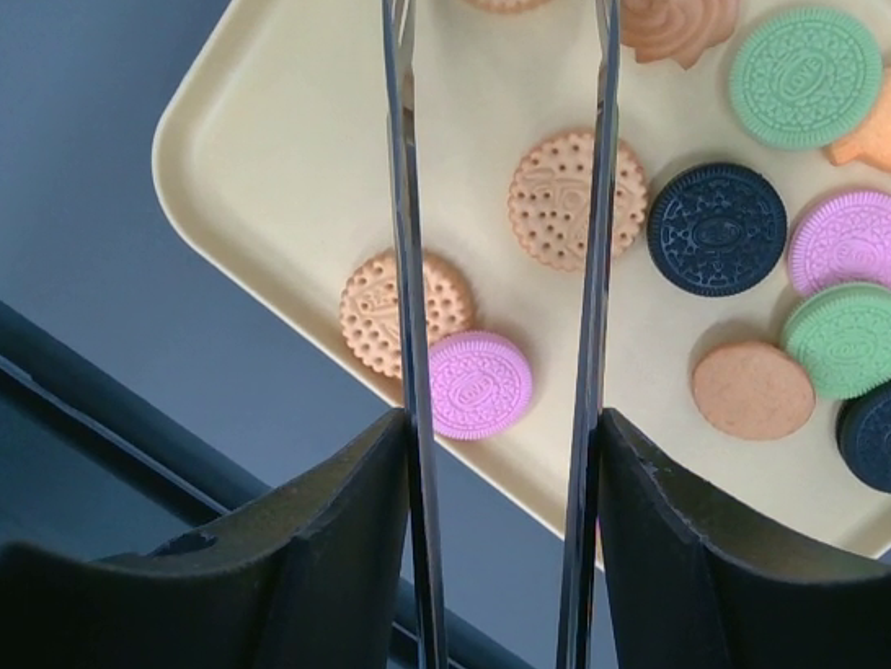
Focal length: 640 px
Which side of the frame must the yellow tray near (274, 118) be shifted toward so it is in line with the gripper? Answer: right
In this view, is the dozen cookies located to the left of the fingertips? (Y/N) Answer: N
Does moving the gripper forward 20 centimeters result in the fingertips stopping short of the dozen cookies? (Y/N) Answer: N
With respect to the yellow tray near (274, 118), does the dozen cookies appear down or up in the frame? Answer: down
